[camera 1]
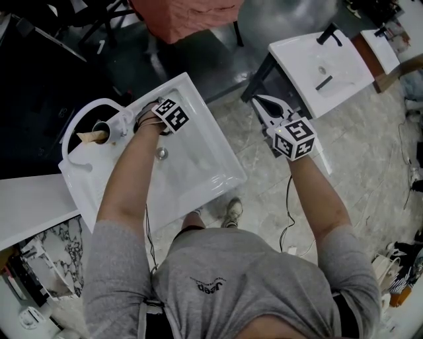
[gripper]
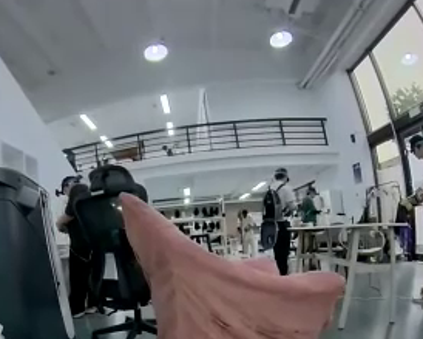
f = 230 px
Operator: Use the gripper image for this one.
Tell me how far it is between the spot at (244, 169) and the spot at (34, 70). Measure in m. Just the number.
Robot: 5.6
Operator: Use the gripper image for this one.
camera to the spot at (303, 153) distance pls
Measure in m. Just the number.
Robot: 6.3
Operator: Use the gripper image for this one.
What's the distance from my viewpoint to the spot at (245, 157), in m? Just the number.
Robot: 6.1
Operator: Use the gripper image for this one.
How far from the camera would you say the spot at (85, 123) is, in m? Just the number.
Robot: 6.0
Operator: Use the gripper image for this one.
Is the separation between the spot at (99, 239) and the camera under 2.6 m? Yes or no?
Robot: Yes.
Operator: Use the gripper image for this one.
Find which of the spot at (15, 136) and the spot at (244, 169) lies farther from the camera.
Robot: spot at (244, 169)
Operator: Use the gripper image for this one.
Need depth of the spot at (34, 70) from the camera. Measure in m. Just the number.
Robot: 4.7
